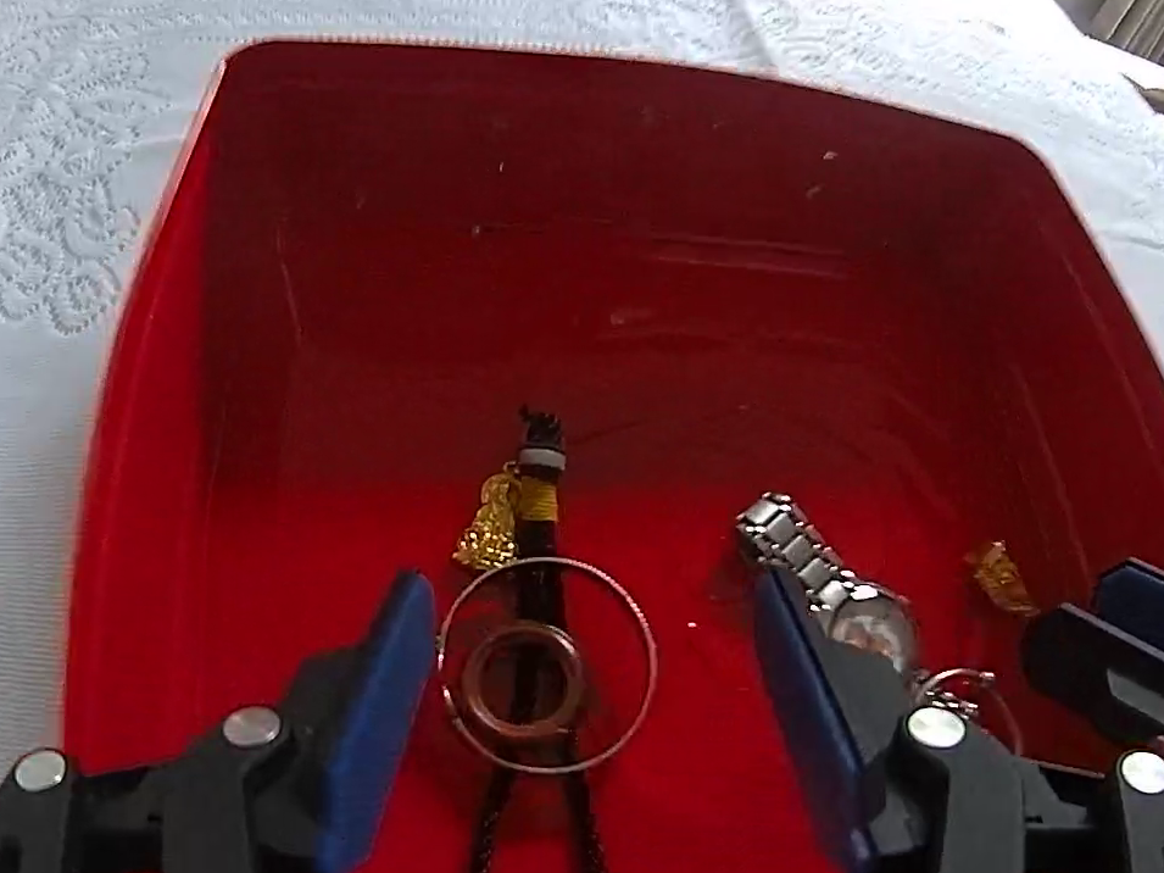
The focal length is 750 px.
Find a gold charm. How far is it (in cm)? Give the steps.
Pixel: (485, 548)
Edges: (478, 570), (516, 484)
Size in pixels = √((516 - 478)² + (570 - 484)²) = 94 px
Physical size ≈ 2.3 cm
Distance = focal length × physical size / size in pixels = 750 × 2.3 / 94 = 18.4 cm
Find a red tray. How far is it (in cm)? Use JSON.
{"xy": [750, 283], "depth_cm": 23.6}
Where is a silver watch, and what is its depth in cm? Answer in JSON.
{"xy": [851, 607], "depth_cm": 17.7}
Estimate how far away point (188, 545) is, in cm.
15.1
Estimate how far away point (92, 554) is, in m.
0.096
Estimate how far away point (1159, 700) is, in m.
0.094
